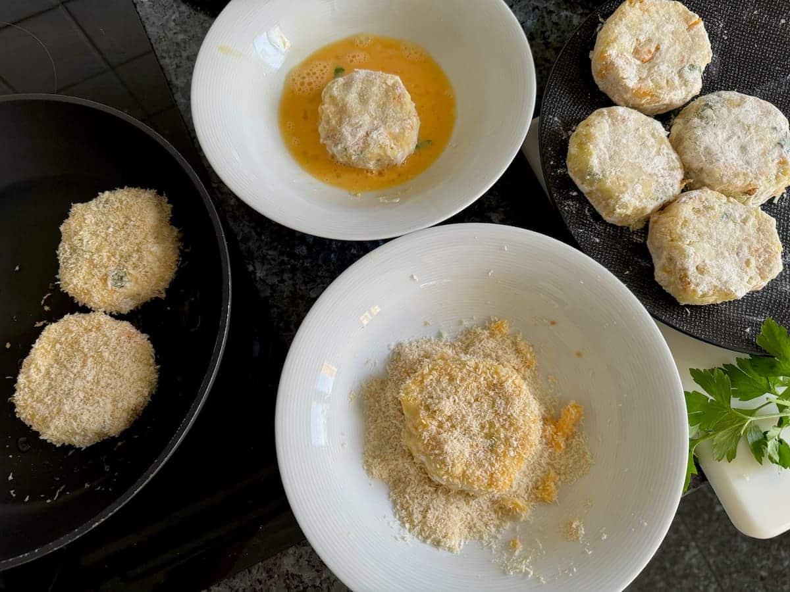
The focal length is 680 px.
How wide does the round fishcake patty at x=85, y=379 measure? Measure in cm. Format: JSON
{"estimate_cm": 8.8}
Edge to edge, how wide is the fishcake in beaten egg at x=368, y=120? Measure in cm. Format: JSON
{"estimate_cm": 6.6}
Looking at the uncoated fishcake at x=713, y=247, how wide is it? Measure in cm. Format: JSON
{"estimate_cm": 7.9}
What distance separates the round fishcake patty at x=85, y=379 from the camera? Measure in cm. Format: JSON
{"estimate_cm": 39.9}
